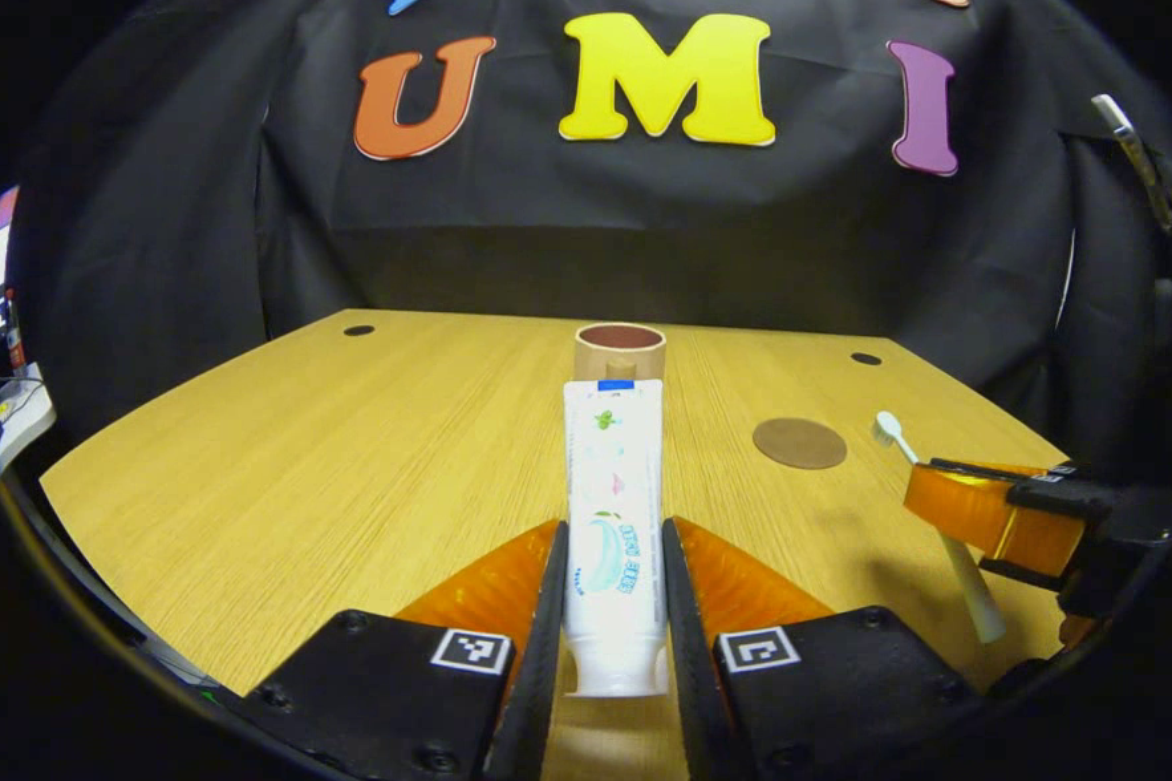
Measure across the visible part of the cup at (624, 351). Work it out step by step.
Physical span ~ 6.9 cm
Edges: (575, 351), (665, 351)
Span in the image = 665 - 575 = 90 px
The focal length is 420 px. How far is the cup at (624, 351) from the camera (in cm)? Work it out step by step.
Depth = focal length * physical span / span in the image = 420 * 6.9 / 90 = 32.2 cm
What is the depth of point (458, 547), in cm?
22.8
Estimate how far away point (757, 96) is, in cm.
52.3
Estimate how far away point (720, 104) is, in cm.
53.9
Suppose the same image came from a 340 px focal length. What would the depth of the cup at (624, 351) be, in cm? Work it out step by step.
Depth = focal length * physical span / span in the image = 340 * 6.9 / 90 = 26.1 cm
